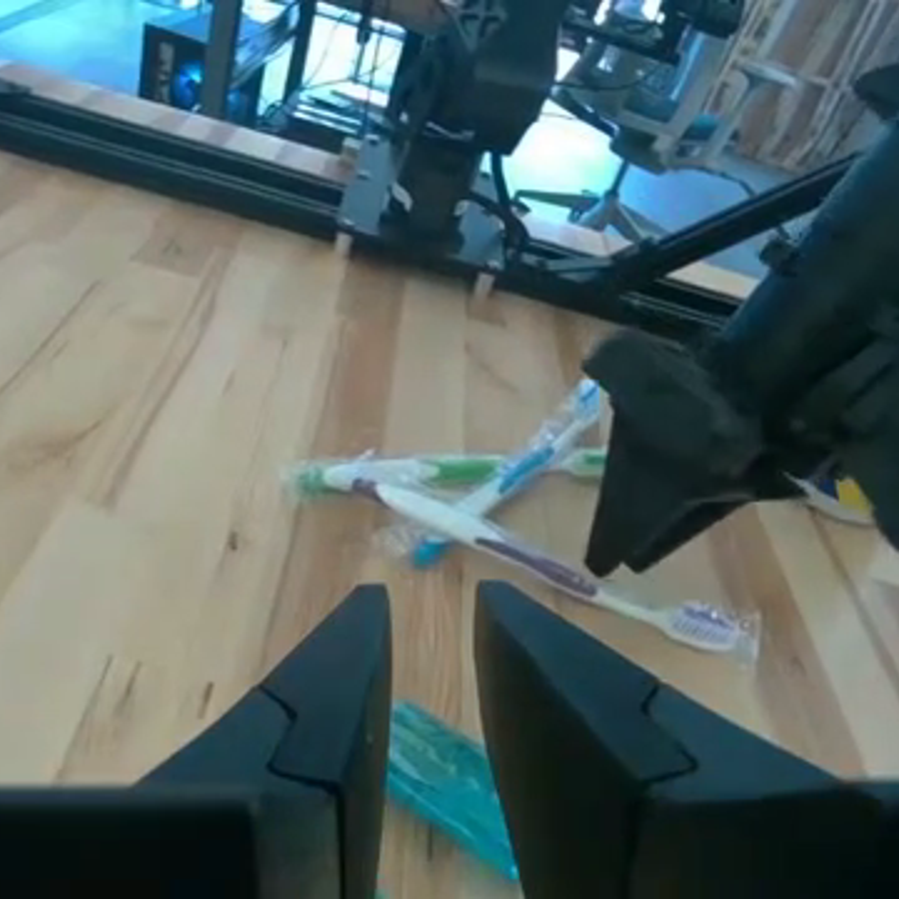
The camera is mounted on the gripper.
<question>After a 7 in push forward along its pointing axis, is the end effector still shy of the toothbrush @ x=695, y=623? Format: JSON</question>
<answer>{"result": true}</answer>
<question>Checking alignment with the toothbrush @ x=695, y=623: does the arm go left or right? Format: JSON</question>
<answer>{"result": "right"}</answer>
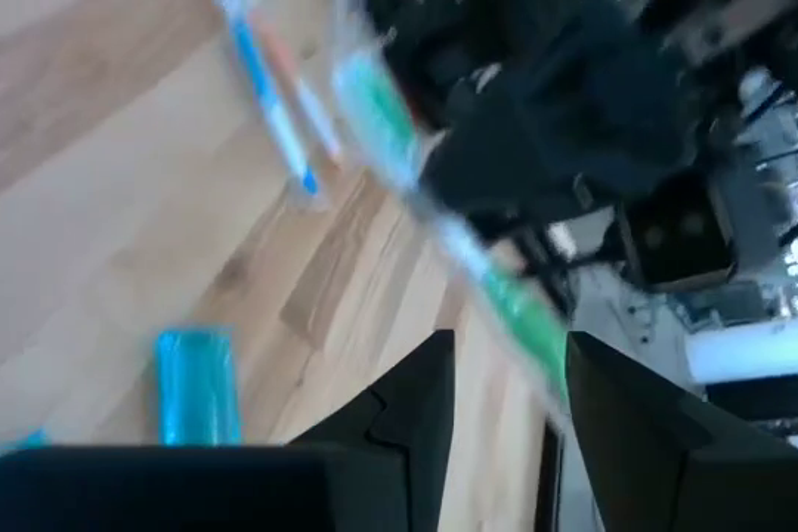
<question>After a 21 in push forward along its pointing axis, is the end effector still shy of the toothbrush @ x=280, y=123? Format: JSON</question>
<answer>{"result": false}</answer>
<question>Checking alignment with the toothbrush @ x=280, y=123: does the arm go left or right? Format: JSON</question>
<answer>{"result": "left"}</answer>
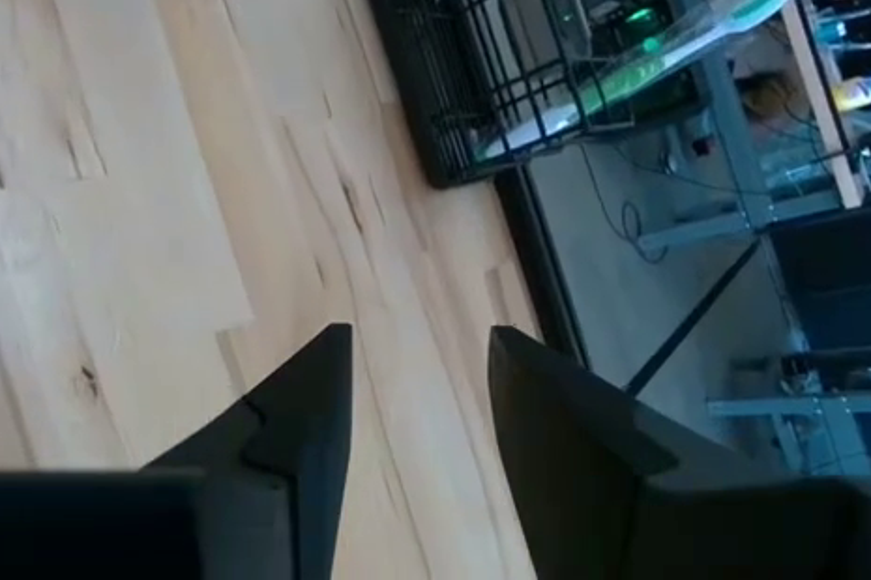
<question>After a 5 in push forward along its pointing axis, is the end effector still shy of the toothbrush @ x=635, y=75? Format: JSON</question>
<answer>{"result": true}</answer>
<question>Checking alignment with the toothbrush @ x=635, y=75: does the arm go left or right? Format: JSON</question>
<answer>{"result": "right"}</answer>
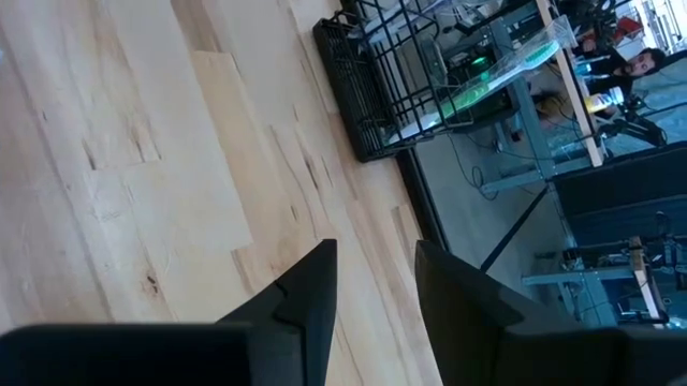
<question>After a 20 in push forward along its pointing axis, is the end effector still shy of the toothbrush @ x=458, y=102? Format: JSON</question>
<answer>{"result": false}</answer>
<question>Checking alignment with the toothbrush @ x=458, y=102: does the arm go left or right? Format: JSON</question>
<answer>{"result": "right"}</answer>
